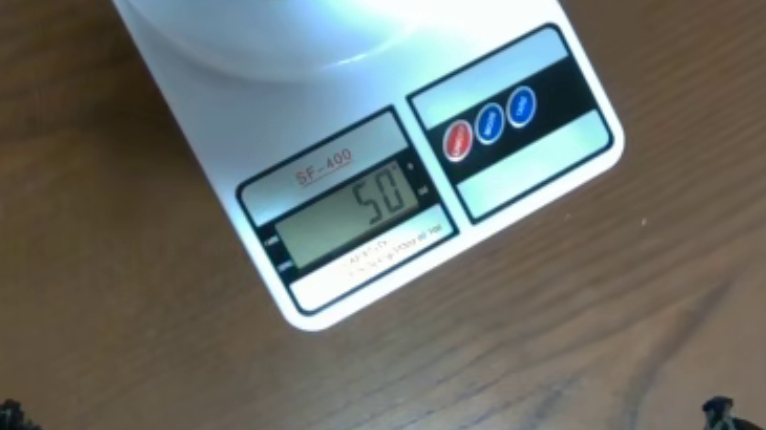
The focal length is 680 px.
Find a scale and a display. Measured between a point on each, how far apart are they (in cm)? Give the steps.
Scale: pixel (391, 108), depth ≈ 25.8 cm
Display: pixel (372, 202), depth ≈ 25.7 cm
Offset in the image plane ≈ 3.6 cm
Depth offset = 25.8 - 25.7 = 0.1 cm
Distance = √(offset in the image plane² + depth offset²) = √(3.6² + 0.1²) = 3.6 cm
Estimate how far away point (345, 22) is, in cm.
24.1
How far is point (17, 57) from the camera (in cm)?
27.0
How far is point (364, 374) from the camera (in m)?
0.267
